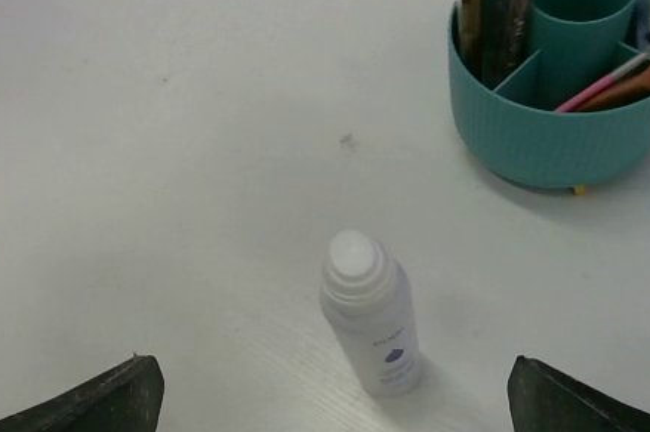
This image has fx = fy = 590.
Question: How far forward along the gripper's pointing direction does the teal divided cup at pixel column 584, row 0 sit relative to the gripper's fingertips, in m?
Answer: Estimated 0.288 m.

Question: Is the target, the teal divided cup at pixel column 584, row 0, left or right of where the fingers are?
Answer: Right, no doubt.

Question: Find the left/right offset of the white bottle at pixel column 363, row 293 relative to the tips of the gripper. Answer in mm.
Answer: Around 13 mm right.

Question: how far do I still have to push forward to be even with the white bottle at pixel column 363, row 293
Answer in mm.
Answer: 77 mm in the pointing direction.

